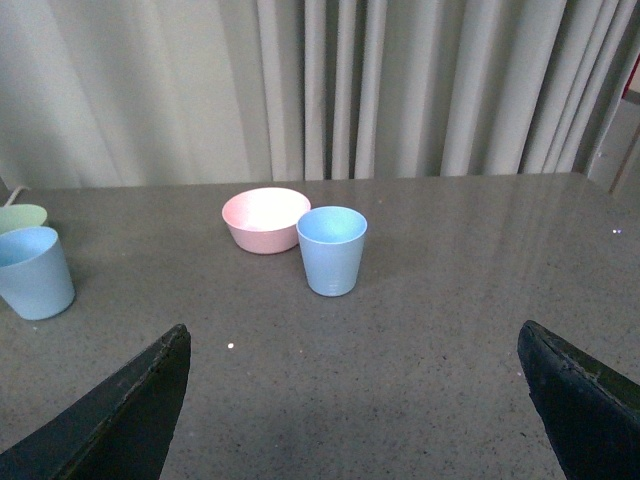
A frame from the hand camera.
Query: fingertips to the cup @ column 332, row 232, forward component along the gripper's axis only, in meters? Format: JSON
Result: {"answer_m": 0.337}
